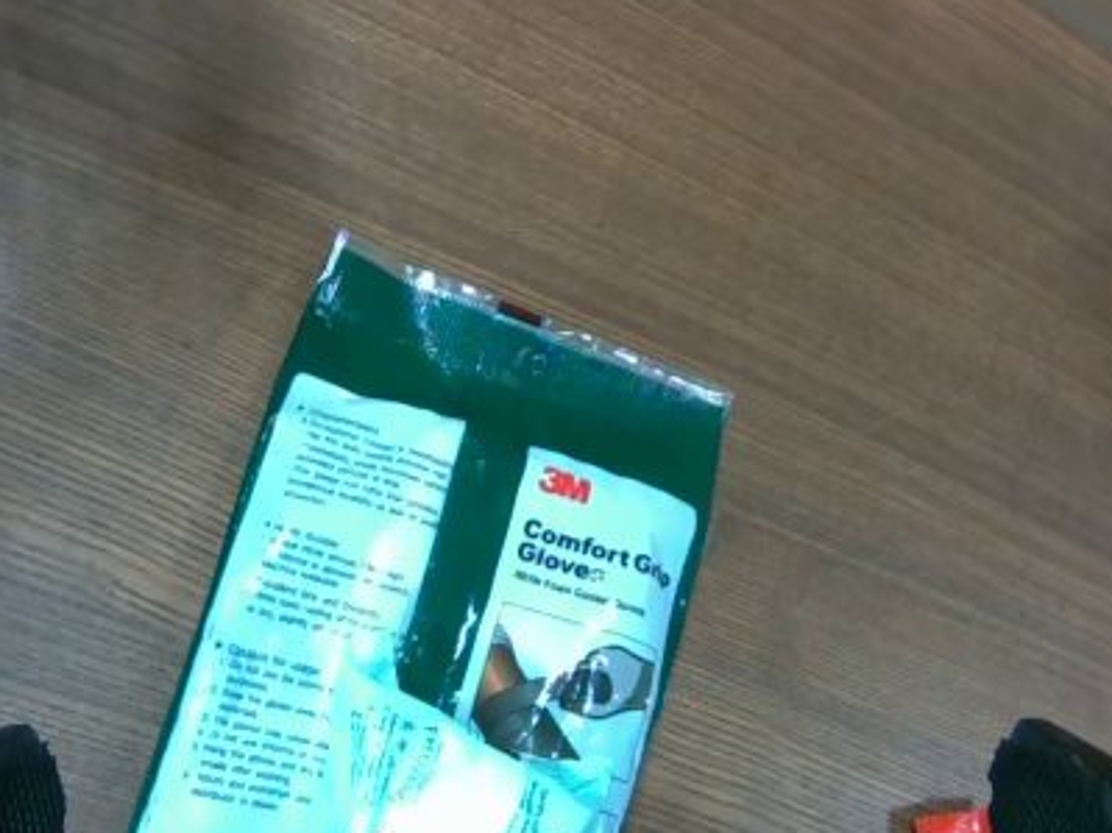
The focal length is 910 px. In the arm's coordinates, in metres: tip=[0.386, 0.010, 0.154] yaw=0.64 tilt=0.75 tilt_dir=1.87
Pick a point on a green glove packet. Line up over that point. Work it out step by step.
Green glove packet: at (472, 647)
Where the gripper would land: (365, 720)
Error right in the image ~ 0.029 m
Error up in the image ~ 0.020 m
Image right, in the arm's axes = (cos(yaw), sin(yaw)) = (cos(0.64), sin(0.64)) = (0.802, 0.597)
Image up, in the arm's axes = (-sin(yaw), cos(yaw)) = (-0.597, 0.802)
Move = error right * image right + error up * image up = 0.029 * (0.802, 0.597) + 0.020 * (-0.597, 0.802) = (0.011, 0.033) m
Target = tip + move = (0.386, 0.010) + (0.011, 0.033) = (0.397, 0.043) m
Distance to move = sqrt(0.011**2 + 0.033**2) = 0.035 m
Lined up before moving (within 0.02 m)? 0.035 >= 0.02, so no
